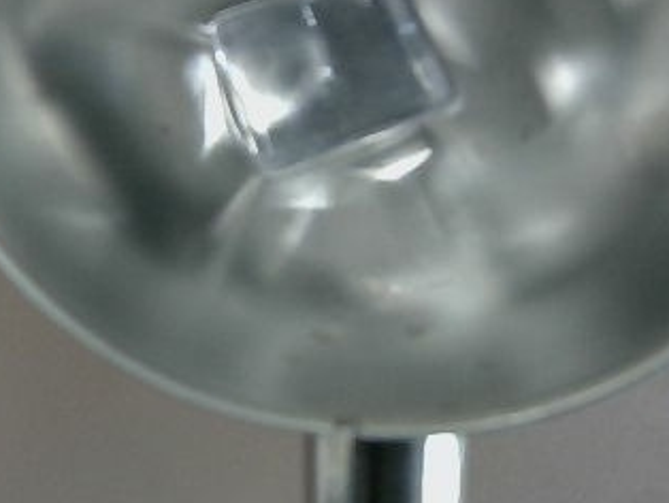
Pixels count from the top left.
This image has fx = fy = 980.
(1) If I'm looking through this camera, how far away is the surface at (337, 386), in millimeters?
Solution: 80
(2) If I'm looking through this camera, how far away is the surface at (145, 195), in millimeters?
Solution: 101
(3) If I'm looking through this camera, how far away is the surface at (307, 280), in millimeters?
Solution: 98
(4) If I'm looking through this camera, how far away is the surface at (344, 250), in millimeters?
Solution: 101
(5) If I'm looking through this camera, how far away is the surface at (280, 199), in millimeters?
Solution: 105
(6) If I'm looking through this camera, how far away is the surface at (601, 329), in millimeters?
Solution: 92
